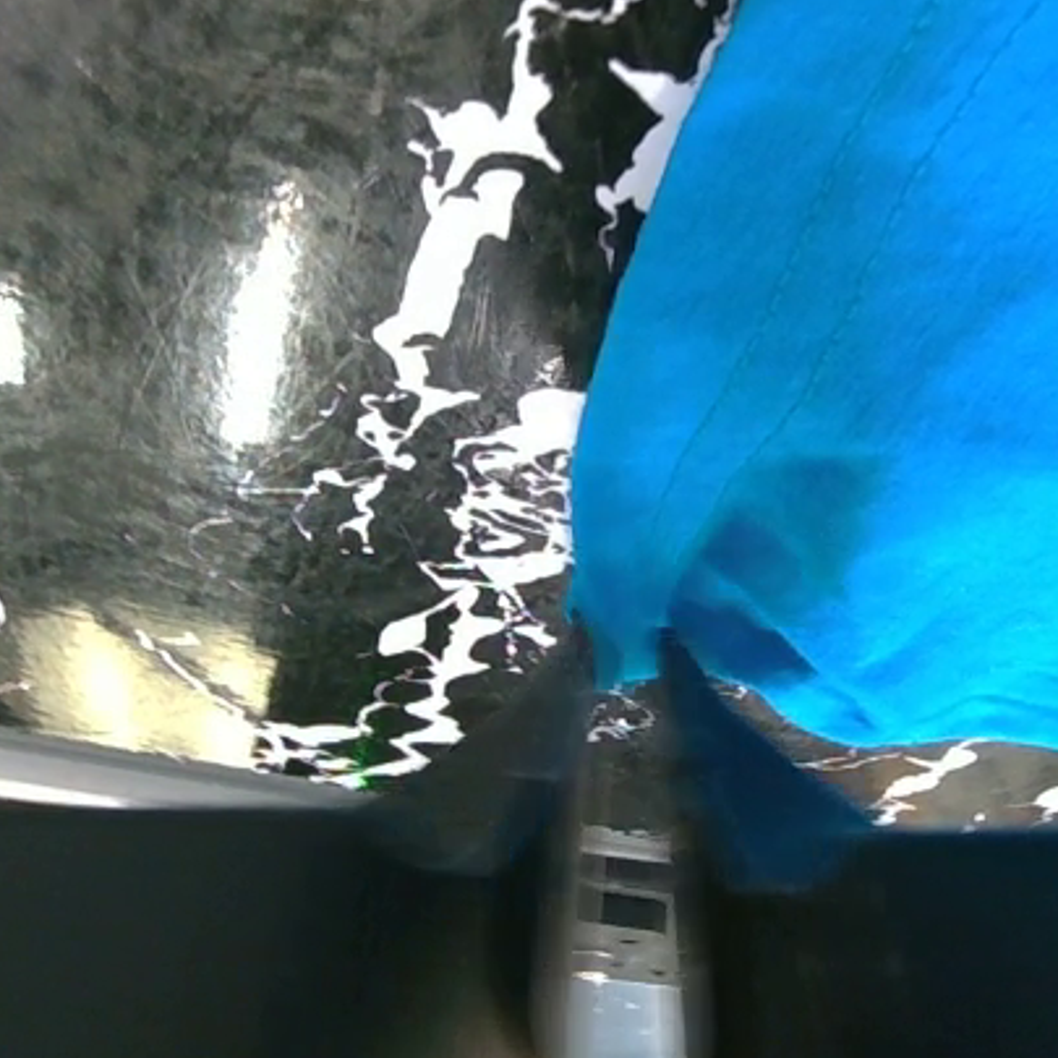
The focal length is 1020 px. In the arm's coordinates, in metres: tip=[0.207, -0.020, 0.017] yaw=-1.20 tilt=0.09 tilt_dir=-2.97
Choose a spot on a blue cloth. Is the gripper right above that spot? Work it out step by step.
Blue cloth: pixel (1033, 385)
Spot straight below the gripper: (625, 643)
Offset right in the image ≈ 0.042 m
Offset up in the image ≈ 0.053 m
Image right, in the arm's axes = (cos(yaw), sin(yaw)) = (cos(-1.20), sin(-1.20)) = (0.362, -0.932)
Image up, in the arm's axes = (-sin(yaw), cos(yaw)) = (0.932, 0.362)
Move = offset right * image right + offset up * image up = 0.042 * (0.362, -0.932) + 0.053 * (0.932, 0.362) = (0.065, -0.020) m
Goal = tip + move = (0.207, -0.020) + (0.065, -0.020) = (0.272, -0.040) m
Length of the move = sqrt(0.065^2 + (-0.020)^2) = 0.068 m
Lined up (within 0.02 m)? 0.068 >= 0.02, so no
